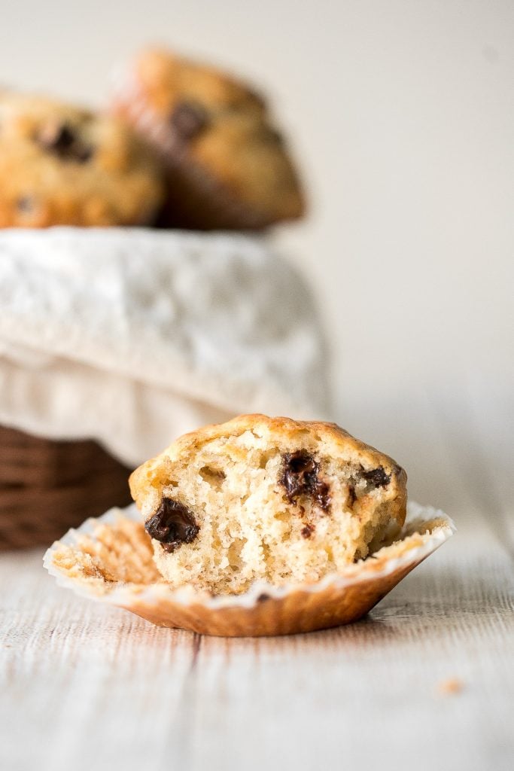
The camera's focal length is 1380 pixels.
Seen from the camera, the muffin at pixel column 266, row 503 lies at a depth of 32cm.
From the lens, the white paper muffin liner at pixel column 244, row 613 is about 30cm away.
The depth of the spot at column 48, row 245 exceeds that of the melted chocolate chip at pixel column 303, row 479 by 10cm.
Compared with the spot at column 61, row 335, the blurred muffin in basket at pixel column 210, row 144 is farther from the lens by 9cm.
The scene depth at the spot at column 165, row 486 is 32cm.
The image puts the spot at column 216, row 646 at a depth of 31cm.
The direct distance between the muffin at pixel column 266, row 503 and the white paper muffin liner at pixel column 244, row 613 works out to 3cm.
